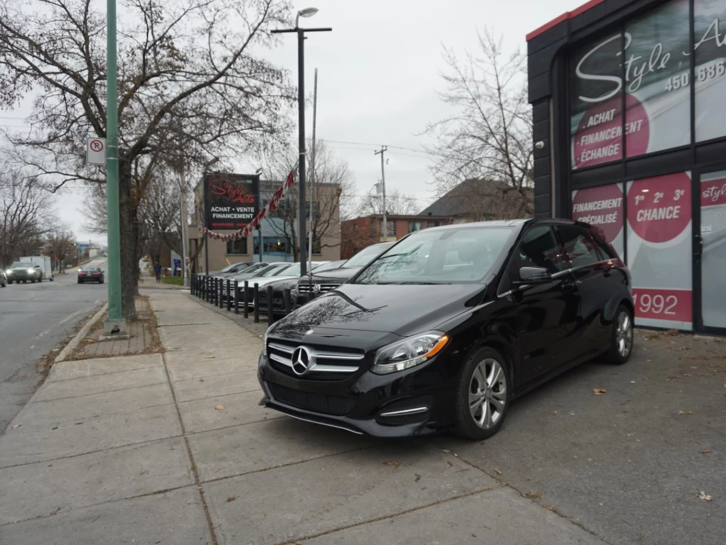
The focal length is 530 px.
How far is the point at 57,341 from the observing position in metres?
10.2

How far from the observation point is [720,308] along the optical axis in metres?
7.18

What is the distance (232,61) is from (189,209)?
1298 inches

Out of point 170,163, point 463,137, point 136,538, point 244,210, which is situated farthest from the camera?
point 244,210

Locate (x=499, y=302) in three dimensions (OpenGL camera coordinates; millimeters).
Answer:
(1079, -237, -4170)

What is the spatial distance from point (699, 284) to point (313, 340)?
6249 mm

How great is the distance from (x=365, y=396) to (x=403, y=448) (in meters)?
0.62

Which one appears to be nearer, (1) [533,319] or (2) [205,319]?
(1) [533,319]

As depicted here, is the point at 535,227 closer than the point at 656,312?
Yes

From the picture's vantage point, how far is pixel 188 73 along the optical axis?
11.1 m

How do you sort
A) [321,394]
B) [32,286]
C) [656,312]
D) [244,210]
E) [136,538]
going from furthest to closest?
[32,286] > [244,210] > [656,312] > [321,394] > [136,538]

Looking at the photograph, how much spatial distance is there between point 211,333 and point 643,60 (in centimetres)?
867

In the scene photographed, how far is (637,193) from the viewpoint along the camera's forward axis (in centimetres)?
840

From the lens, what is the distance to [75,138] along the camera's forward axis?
11.4 metres

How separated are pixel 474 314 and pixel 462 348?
321 millimetres

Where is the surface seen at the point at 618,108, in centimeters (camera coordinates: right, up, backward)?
(425, 272, -872)

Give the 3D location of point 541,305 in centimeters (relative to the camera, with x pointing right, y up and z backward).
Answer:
(156, -28, -460)

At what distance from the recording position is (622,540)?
103 inches

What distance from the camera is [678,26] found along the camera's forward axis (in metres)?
7.71

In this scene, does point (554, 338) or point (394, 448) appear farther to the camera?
point (554, 338)

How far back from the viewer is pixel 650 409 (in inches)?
177

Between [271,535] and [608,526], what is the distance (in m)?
1.77

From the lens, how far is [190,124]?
10769 mm
